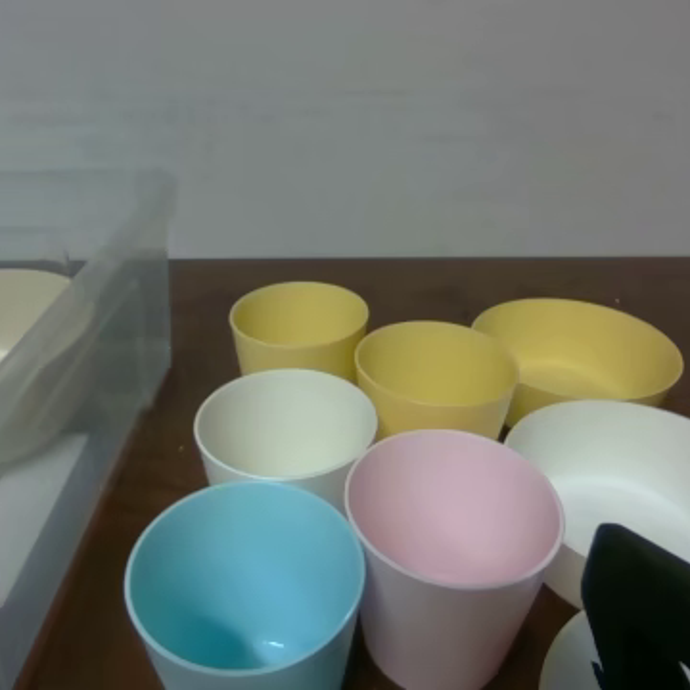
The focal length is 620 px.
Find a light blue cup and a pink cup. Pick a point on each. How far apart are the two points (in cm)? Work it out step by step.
Light blue cup: pixel (248, 556), depth ≈ 24.4 cm
Pink cup: pixel (457, 518), depth ≈ 26.1 cm
Difference in the image plane ≈ 8.7 cm
Depth difference = 26.1 - 24.4 = 1.7 cm
Straight-line distance = √(difference in the image plane² + depth difference²) = √(8.7² + 1.7²) = 8.9 cm
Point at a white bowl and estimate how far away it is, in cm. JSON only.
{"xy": [648, 472], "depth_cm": 32.2}
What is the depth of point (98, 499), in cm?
34.0
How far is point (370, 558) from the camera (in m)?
0.205
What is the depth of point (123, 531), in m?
0.323
